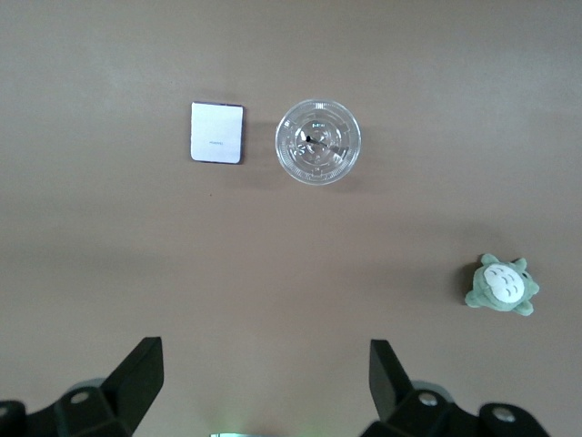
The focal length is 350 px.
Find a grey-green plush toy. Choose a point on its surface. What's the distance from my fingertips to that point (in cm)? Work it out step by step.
Where the fingertips would meet: pixel (270, 348), depth ≈ 16.4 cm
Grey-green plush toy: pixel (504, 287), depth ≈ 53.2 cm
Ahead = object depth - fingertip depth = 53.2 - 16.4 = 36.8 cm
Right of the fingertips ≈ 33.2 cm
Down from the fingertips ≈ 4.3 cm
Total distance = √(ahead² + right² + down²) = √(36.8² + 33.2² + 4.3²) = 49.7 cm
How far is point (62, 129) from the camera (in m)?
0.539
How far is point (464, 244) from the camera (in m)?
0.584
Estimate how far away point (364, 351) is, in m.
0.631
